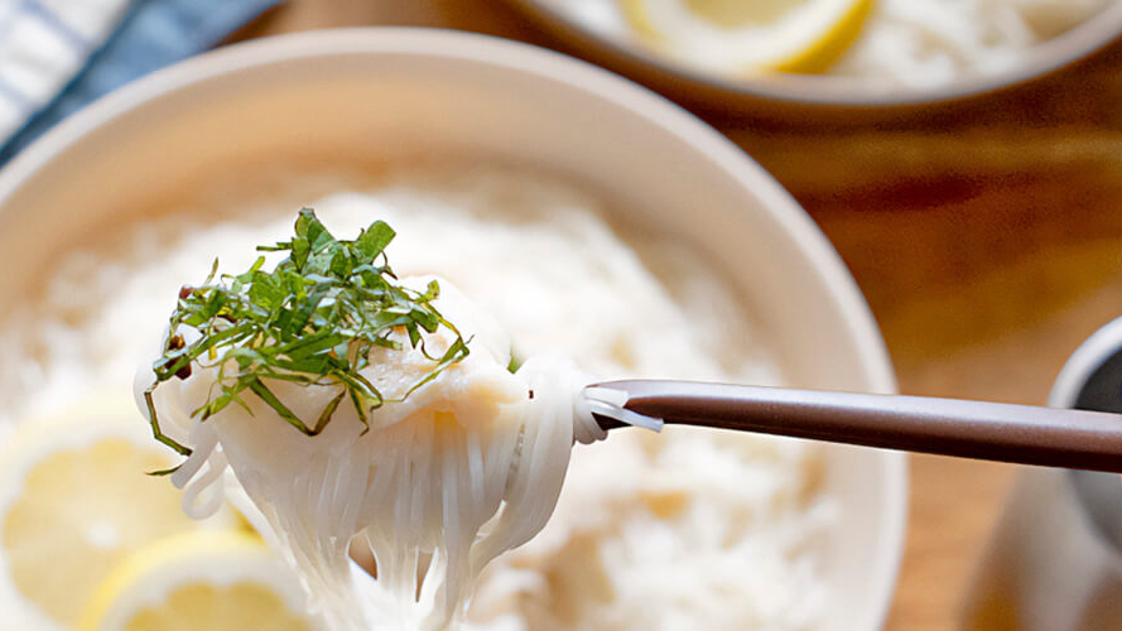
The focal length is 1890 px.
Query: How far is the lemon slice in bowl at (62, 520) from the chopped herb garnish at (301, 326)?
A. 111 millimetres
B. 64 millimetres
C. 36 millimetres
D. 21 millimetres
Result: A
